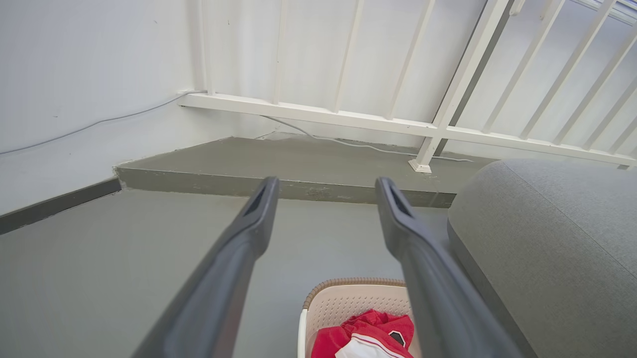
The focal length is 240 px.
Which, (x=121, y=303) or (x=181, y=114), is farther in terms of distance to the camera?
(x=181, y=114)

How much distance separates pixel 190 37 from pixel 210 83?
0.413 feet

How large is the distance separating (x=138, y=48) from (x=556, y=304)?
100.6cm

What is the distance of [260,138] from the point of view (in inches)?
38.11

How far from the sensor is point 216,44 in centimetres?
70.6

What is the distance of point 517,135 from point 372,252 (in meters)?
0.82

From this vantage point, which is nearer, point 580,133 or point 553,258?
point 553,258

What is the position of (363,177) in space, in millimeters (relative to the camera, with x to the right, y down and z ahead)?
(160, 22, 841)

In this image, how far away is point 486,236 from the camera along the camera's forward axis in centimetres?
54.7

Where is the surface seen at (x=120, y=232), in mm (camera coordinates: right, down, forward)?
(-485, 152, 586)

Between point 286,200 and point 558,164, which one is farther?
point 286,200

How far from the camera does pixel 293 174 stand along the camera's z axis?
2.578 feet

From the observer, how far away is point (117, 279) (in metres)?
0.50

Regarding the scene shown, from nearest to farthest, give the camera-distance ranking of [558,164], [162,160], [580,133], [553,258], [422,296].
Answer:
[422,296]
[553,258]
[558,164]
[162,160]
[580,133]

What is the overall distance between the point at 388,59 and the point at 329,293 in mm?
855

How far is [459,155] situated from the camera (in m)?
1.15

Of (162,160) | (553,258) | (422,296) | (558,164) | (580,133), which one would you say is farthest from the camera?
(580,133)

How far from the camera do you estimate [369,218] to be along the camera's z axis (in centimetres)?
78.6

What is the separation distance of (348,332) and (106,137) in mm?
732

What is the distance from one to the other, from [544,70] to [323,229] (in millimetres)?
970

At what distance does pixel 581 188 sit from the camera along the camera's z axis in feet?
1.52

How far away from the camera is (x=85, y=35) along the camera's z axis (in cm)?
48.0

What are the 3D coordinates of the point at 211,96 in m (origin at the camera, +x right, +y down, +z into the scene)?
(-0.312, -0.222, 0.715)
